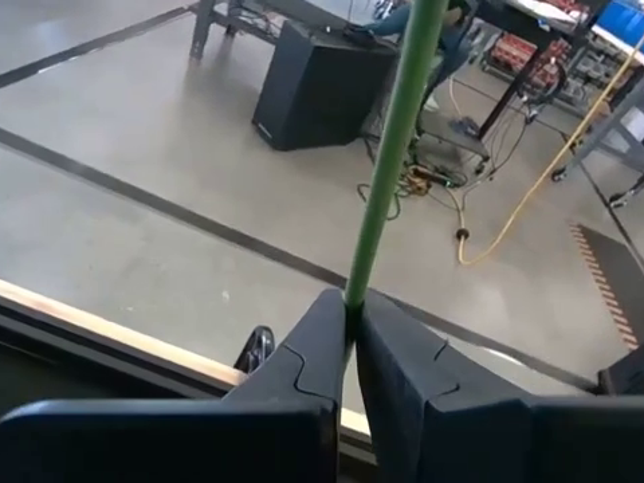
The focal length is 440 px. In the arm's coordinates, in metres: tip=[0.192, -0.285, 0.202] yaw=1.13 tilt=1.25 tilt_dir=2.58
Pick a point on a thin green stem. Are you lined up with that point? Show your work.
Thin green stem: pixel (392, 148)
Spot straight below the gripper: (357, 311)
Error right in the picture ≈ -0.011 m (as if seen from straight overhead; perspective puts the point's pixel right of the landing spot)
Error up in the picture ≈ 0.005 m
Picture right, in the arm's axes = (cos(yaw), sin(yaw)) = (cos(1.13), sin(1.13)) = (0.427, 0.904)
Picture up, in the arm's axes = (-sin(yaw), cos(yaw)) = (-0.904, 0.427)
Move = error right · picture right + error up · picture up = -0.011 · (0.427, 0.904) + 0.005 · (-0.904, 0.427) = (-0.009, -0.008) m
Goal = tip + move = (0.192, -0.285) + (-0.009, -0.008) = (0.183, -0.293) m
Length of the move = √((-0.009)² + (-0.008)²) = 0.012 m
Lined up (within 0.02 m)? 0.012 < 0.02, so yes
